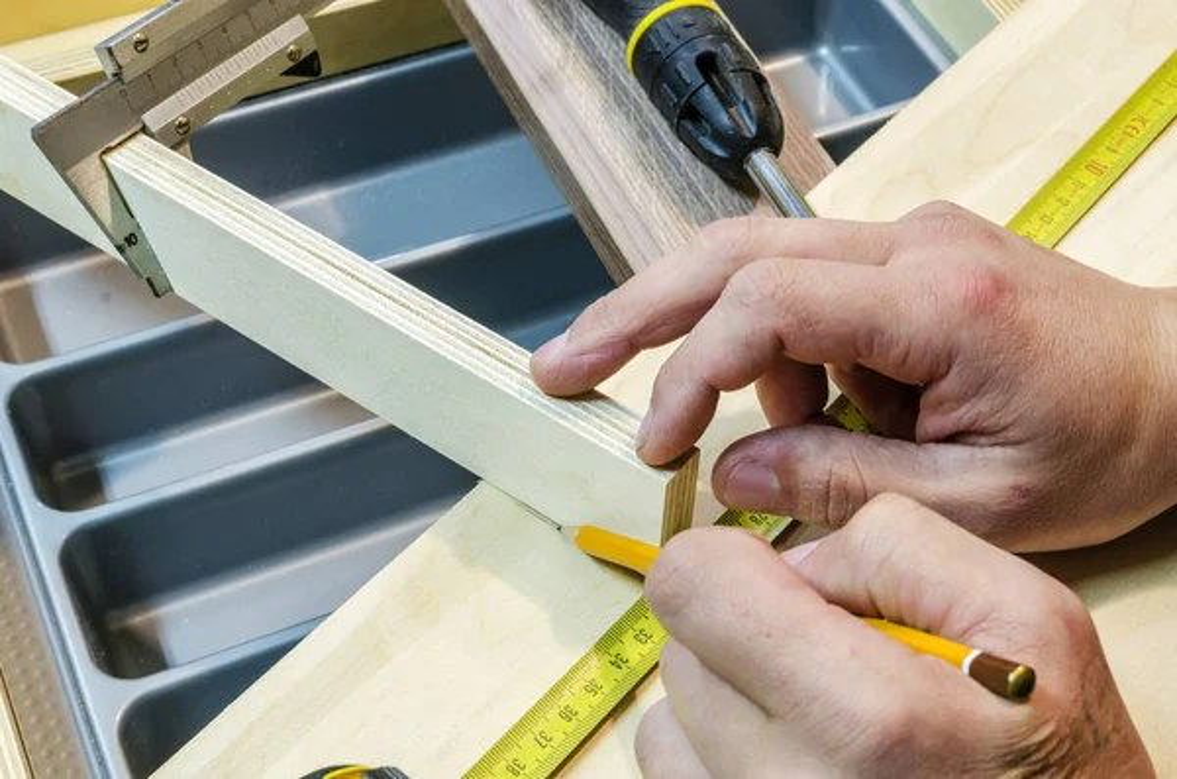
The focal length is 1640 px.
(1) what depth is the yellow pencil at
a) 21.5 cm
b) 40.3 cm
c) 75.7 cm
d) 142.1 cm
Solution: b
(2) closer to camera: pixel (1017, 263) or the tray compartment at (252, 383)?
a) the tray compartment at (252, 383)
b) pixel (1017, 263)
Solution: b
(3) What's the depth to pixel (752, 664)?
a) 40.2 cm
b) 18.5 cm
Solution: a
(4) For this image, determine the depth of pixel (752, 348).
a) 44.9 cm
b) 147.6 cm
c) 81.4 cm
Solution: a
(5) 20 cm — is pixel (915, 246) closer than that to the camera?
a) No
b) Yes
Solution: a
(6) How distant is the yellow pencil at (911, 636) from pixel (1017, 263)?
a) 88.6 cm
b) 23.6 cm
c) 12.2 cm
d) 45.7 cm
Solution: c
